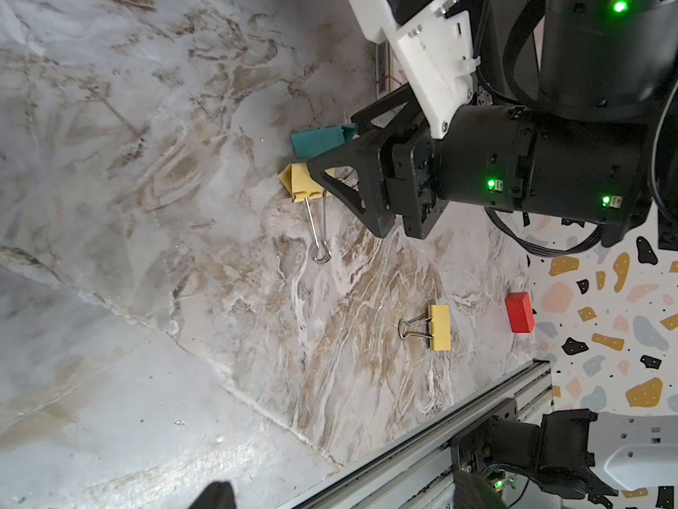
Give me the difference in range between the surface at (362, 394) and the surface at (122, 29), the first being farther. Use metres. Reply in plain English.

Around 0.111 meters deeper.

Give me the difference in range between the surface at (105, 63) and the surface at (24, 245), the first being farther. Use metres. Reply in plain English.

Around 0.039 meters deeper.

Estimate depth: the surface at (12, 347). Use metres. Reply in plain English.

Close to 0.184 meters.

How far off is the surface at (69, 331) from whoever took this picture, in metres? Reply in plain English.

Looks like 0.201 meters.

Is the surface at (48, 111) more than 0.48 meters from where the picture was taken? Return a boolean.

False

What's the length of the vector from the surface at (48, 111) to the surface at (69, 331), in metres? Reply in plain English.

~0.109 meters

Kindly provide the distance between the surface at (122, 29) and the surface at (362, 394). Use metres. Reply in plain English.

About 0.314 meters, straight-line.

